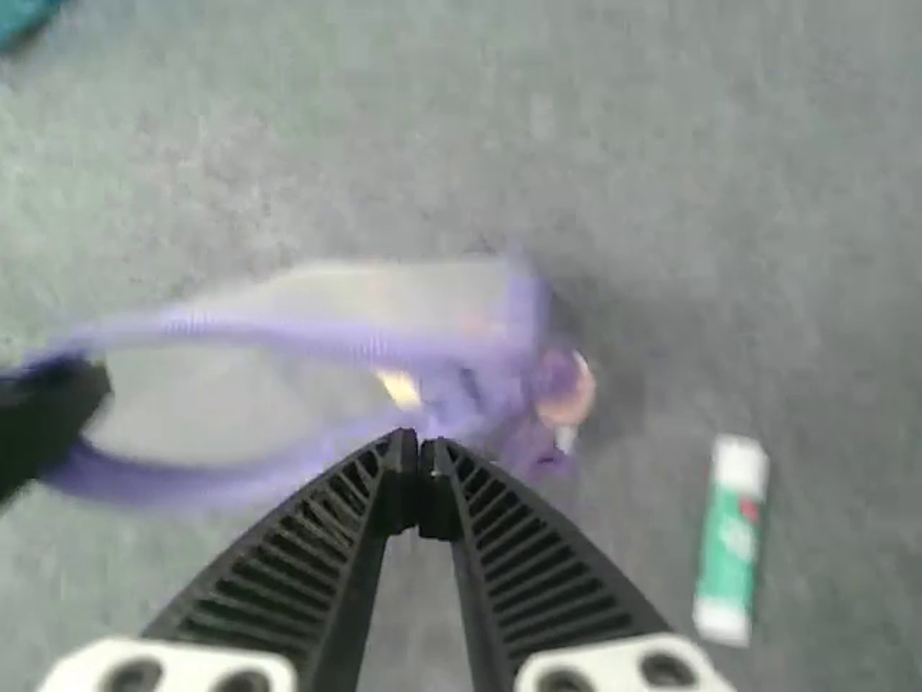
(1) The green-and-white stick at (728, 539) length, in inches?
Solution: around 3.5 inches
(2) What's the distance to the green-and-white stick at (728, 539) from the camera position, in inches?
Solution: around 11.2 inches
